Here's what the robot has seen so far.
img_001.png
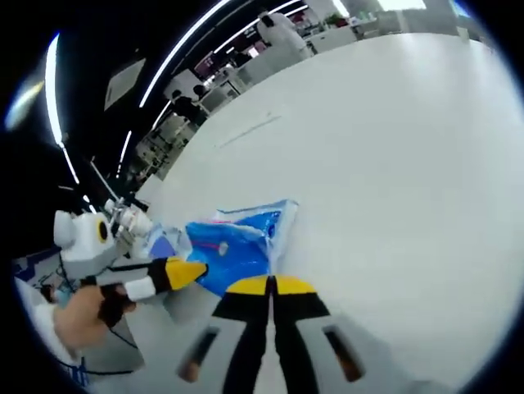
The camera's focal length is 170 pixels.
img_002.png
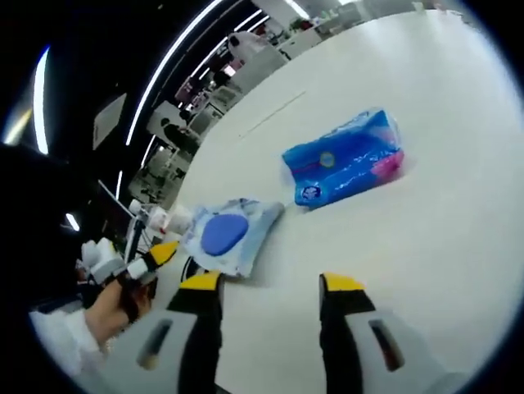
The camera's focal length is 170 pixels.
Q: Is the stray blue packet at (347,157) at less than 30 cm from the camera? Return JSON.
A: {"answer": true}
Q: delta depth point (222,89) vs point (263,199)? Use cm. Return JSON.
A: {"answer_cm": 191.4}
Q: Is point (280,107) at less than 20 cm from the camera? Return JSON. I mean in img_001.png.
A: {"answer": false}
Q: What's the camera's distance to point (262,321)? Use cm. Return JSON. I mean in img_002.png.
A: {"answer_cm": 15.6}
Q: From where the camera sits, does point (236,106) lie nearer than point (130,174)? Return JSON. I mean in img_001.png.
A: {"answer": true}
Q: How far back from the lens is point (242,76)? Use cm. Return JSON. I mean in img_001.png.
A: {"answer_cm": 202.1}
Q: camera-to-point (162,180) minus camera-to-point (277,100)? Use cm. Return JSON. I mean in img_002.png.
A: {"answer_cm": 439.4}
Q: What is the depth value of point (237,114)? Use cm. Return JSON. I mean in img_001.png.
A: {"answer_cm": 57.2}
